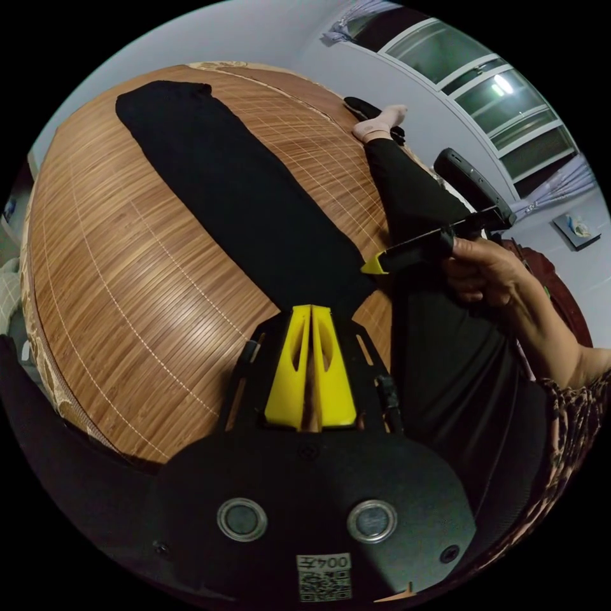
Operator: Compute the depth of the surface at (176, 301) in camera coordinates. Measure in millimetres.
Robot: 165 millimetres
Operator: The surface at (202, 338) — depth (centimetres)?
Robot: 17.1 centimetres
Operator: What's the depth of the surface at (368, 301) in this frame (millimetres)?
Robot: 302 millimetres
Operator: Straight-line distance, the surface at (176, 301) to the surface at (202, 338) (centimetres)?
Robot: 5.0 centimetres
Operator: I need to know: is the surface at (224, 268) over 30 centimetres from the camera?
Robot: No
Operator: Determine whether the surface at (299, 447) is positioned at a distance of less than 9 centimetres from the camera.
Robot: Yes
